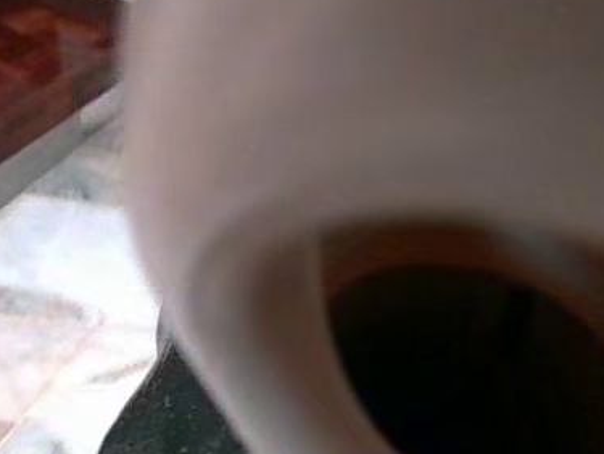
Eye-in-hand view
Question: 0.14 meters — is the spot at (459, 237) closer than that to the camera? Write 1 for yes and 0 for no.
Answer: 1

Question: How far is the spot at (221, 137) to the spot at (459, 237)? Use a full sentence.
Answer: Going straight from the spot at (221, 137) to the spot at (459, 237) covers 0.025 meters.

Question: What is the distance between the camera and the spot at (450, 160)? Use a full sentence.
Answer: The z-distance from the camera to the spot at (450, 160) is 0.058 meters.

Question: Distance of the spot at (157, 79) relative to the spot at (340, 224)? Use a full sentence.
Answer: The actual distance between the spot at (340, 224) and the spot at (157, 79) is close to 0.026 meters.

Question: Camera distance of the spot at (221, 137)? Use a full sentence.
Answer: The distance from the camera to the spot at (221, 137) is 0.064 meters.

Question: What's the distance from my viewpoint to the spot at (340, 224)? Use a full sentence.
Answer: The distance from the camera to the spot at (340, 224) comes out to 0.063 meters.

Question: What's the distance from my viewpoint to the spot at (176, 173)? Use a full sentence.
Answer: Seen from the camera, the spot at (176, 173) lies at a depth of 0.067 meters.

